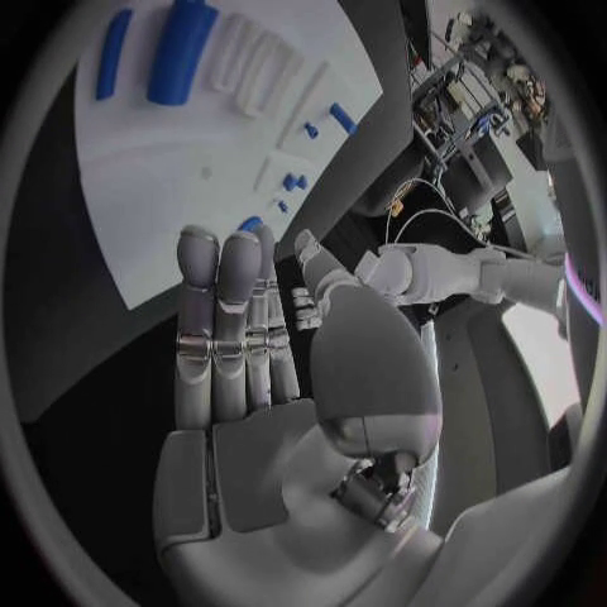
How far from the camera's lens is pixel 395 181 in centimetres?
109.0

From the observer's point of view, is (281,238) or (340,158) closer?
(340,158)

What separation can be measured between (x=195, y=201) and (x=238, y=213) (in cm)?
8.9

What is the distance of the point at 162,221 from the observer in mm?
156

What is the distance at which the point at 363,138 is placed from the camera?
297mm

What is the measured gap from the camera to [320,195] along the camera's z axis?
0.426 m

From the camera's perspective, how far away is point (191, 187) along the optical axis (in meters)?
0.156

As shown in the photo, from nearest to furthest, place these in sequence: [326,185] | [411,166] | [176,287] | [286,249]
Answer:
1. [176,287]
2. [326,185]
3. [286,249]
4. [411,166]

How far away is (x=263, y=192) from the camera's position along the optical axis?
0.259 m

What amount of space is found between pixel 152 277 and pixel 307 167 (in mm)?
304

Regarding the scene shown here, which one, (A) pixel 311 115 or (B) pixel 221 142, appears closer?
(B) pixel 221 142

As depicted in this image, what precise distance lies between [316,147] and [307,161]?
0.085 ft

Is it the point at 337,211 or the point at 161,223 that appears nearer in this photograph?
the point at 161,223

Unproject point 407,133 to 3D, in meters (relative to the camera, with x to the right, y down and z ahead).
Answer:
(0.356, -0.439, 0.379)

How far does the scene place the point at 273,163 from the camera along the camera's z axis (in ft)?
0.709

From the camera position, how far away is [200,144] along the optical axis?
0.124 meters

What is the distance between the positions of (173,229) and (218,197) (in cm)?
6.8

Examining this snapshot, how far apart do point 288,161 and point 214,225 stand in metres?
0.141

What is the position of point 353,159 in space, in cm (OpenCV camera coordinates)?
(14.1, -29.1, 36.3)

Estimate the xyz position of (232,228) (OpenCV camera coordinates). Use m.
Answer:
(-0.116, -0.105, 0.278)

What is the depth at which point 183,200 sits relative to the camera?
0.160 m

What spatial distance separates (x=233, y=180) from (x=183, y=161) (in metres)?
0.077

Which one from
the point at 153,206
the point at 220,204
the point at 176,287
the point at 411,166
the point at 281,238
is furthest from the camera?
the point at 411,166
